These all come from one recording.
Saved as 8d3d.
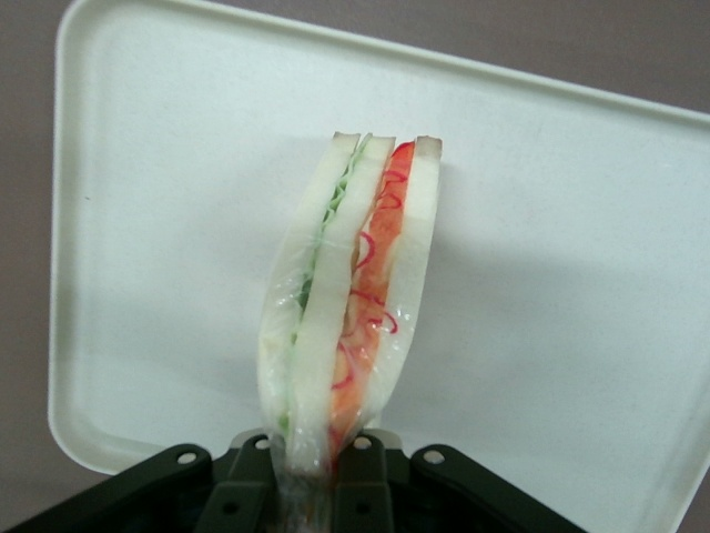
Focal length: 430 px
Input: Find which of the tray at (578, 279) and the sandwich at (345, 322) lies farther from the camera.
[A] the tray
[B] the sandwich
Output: [A] the tray
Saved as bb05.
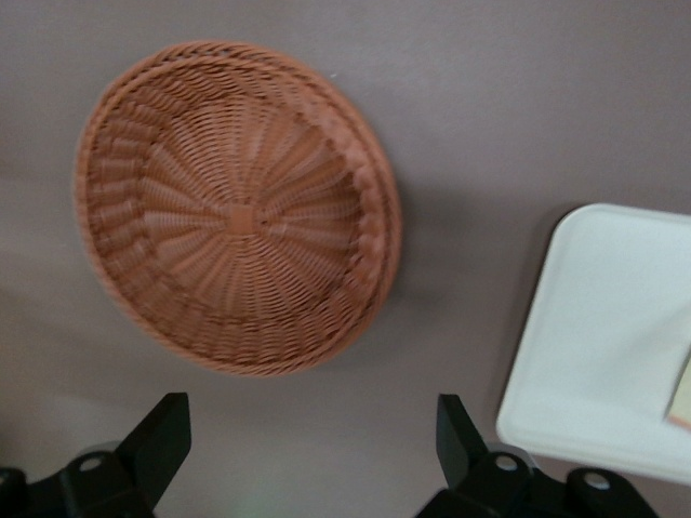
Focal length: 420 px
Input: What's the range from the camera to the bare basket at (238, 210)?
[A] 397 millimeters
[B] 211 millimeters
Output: [A] 397 millimeters
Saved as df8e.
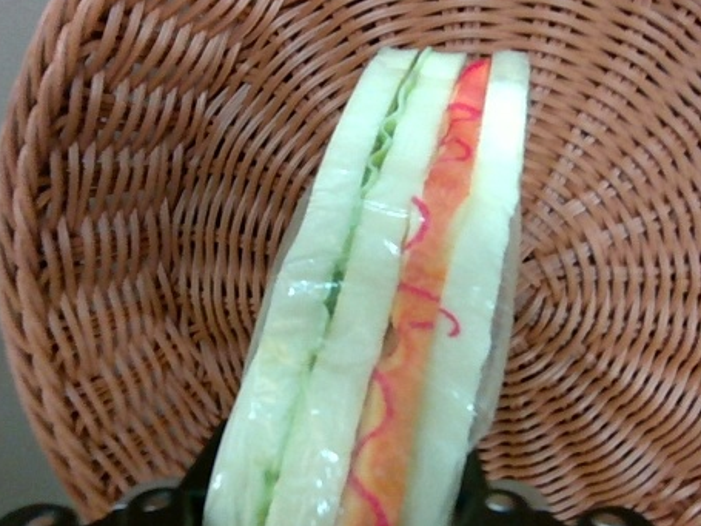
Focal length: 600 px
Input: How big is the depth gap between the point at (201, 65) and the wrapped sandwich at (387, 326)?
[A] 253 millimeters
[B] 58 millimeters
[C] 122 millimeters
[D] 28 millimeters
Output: [B] 58 millimeters
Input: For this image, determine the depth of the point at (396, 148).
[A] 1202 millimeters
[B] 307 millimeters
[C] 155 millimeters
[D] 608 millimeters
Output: [C] 155 millimeters
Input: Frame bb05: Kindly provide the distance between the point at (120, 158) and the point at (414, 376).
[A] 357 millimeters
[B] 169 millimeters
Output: [A] 357 millimeters
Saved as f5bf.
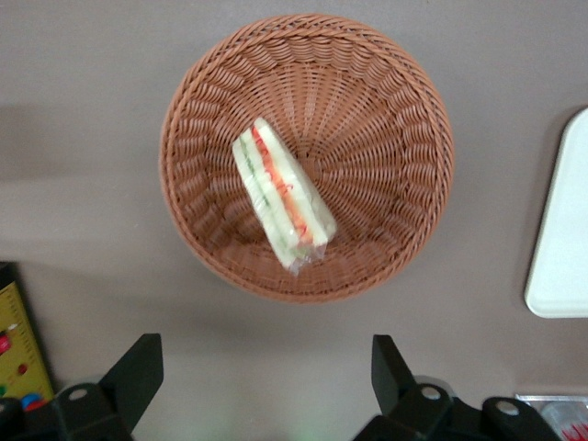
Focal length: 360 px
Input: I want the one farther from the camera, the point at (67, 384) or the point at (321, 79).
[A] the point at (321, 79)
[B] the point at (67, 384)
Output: [B] the point at (67, 384)
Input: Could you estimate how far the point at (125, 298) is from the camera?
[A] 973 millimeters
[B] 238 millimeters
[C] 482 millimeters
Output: [C] 482 millimeters
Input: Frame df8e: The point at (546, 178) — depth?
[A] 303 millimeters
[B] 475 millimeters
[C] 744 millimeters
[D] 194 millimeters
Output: [D] 194 millimeters
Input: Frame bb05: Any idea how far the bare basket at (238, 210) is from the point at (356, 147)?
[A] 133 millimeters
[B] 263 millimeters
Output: [A] 133 millimeters
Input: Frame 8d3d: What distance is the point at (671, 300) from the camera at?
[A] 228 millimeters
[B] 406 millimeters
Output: [A] 228 millimeters
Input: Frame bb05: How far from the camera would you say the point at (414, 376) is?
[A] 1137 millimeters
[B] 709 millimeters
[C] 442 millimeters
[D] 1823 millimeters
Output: [C] 442 millimeters
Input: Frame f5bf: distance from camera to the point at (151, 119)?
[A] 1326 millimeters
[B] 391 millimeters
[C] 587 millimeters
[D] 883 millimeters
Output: [B] 391 millimeters
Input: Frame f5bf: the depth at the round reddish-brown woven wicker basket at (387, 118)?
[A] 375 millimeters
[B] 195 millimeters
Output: [A] 375 millimeters
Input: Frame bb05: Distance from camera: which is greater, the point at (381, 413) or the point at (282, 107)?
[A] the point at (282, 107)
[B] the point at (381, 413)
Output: [B] the point at (381, 413)
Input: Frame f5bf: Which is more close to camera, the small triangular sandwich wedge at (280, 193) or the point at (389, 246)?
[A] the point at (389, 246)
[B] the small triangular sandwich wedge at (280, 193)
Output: [B] the small triangular sandwich wedge at (280, 193)
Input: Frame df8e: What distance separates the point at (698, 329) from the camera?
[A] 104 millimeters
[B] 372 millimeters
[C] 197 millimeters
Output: [C] 197 millimeters
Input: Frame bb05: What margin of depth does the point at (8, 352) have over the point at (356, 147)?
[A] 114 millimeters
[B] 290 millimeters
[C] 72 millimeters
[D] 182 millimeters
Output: [D] 182 millimeters
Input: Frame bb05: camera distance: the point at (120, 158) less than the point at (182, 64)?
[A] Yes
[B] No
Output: [B] No
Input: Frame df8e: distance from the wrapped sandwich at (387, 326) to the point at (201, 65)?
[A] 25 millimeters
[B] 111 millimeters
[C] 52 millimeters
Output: [B] 111 millimeters
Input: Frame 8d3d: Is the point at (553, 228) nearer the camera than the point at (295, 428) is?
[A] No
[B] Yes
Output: [A] No
